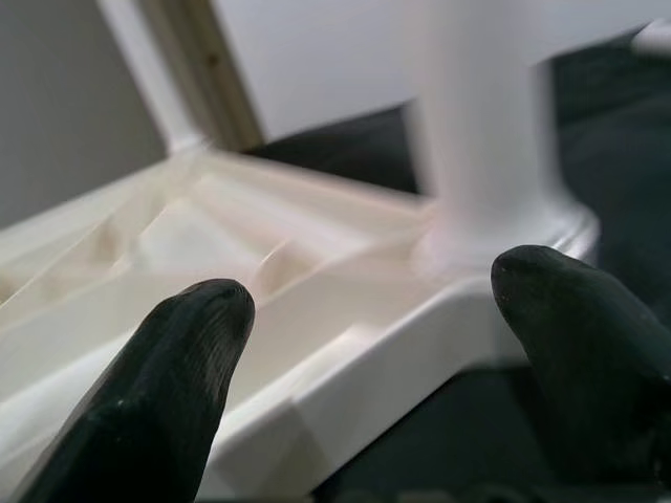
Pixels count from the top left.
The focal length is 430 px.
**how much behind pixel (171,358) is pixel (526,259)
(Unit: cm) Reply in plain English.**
Something like 3.1 centimetres.

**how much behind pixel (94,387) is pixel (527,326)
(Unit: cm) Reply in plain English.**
Something like 2.2 centimetres.

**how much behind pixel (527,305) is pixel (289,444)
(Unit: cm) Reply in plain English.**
Something like 3.2 centimetres.

